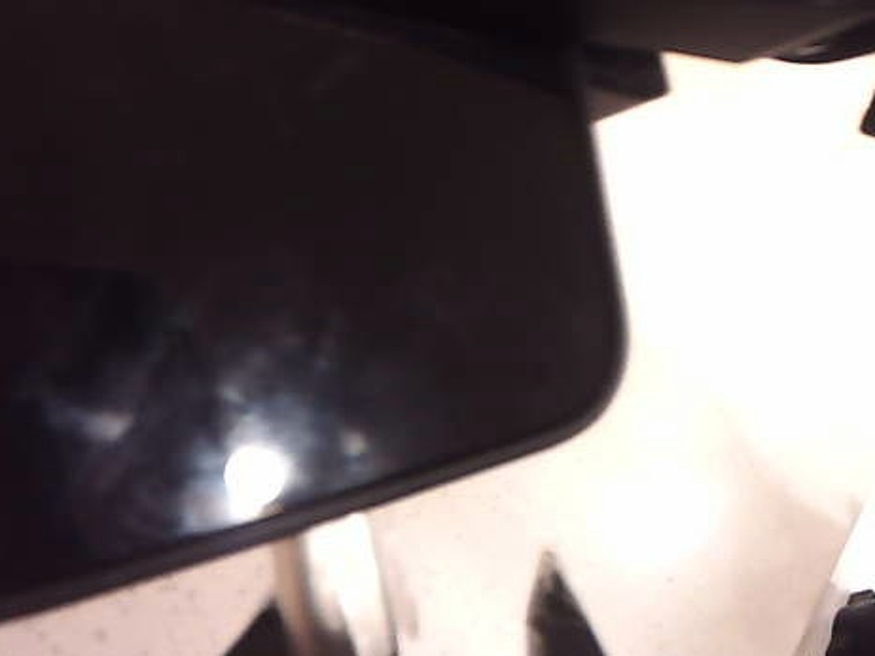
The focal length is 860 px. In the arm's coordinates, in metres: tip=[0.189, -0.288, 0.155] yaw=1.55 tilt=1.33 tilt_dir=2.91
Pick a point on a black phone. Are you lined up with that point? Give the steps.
Black phone: pixel (250, 270)
Going straight down, the gripper lands: below the picture
Error right in the picture ≈ -0.034 m
Error up in the picture ≈ 0.018 m
Picture right, in the arm's axes = (cos(yaw), sin(yaw)) = (cos(1.55), sin(1.55)) = (0.021, 1.000)
Picture up, in the arm's axes = (-sin(yaw), cos(yaw)) = (-1.000, 0.021)
Move = error right * picture right + error up * picture up = -0.034 * (0.021, 1.000) + 0.018 * (-1.000, 0.021) = (-0.019, -0.034) m
New position = tip + move = (0.189, -0.288) + (-0.019, -0.034) = (0.170, -0.322) m
Length of the move = sqrt((-0.019)^2 + (-0.034)^2) = 0.039 m
Lined up (within 0.02 m)? 0.039 >= 0.02, so no
